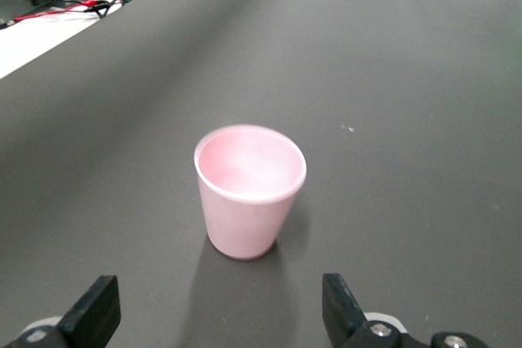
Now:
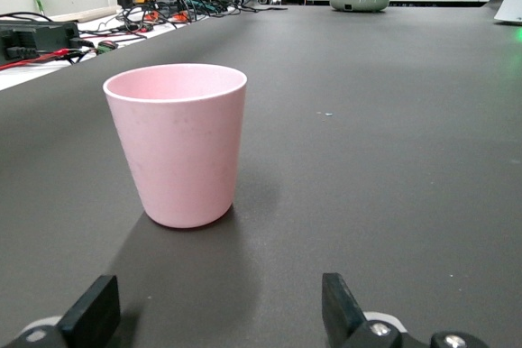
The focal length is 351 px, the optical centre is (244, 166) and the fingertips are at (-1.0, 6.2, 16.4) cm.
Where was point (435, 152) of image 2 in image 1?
[435, 190]
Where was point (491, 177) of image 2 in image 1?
[474, 223]
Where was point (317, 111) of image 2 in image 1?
[341, 124]
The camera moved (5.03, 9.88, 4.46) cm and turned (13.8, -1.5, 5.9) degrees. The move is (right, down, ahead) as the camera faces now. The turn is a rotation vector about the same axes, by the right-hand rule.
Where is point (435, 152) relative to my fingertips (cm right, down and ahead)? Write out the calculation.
In image 1: (435, 190)
Lens distortion: small
Without the rotation = (435, 190) rotated by (-13.8, 1.5, -5.9) degrees = (461, 257)
Parallax in y = 257 − 152 = 105 px
Pixels from centre = 257 − 166 = 91 px
Depth = (focal length × move down − pixels from centre × move ahead) / parallax = (351 × 9.88 − 91 × 4.46) / 105 = (3467.88 − 405.86) / 105 = 3062.02 / 105 = 29.2 cm
Right of the camera ≈ 16.1 cm
Down from the camera ≈ -1.1 cm
From the fingertips = (right, down, depth) − fingertips = (16.1, -1.1, 29.2) − (-1.0, 6.2, 16.4) = (17.1, -7.3, 12.8) cm
Between the fingers? no
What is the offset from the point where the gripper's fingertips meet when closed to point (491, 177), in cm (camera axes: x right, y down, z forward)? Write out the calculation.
In image 1: (474, 223)
Lens distortion: small
Without the rotation = (474, 223) rotated by (-13.8, 1.5, -5.9) degrees = (512, 290)
Parallax in y = 290 − 177 = 113 px
Pixels from centre = 290 − 166 = 124 px
Depth = (focal length × move down − pixels from centre × move ahead) / parallax = (351 × 9.88 − 124 × 4.46) / 113 = (3467.88 − 553.04) / 113 = 2914.84 / 113 = 25.8 cm
Right of the camera ≈ 18.4 cm
Down from the camera ≈ 0.8 cm
From the fingertips = (right, down, depth) − fingertips = (18.4, 0.8, 25.8) − (-1.0, 6.2, 16.4) = (19.4, -5.4, 9.4) cm
Between the fingers? no
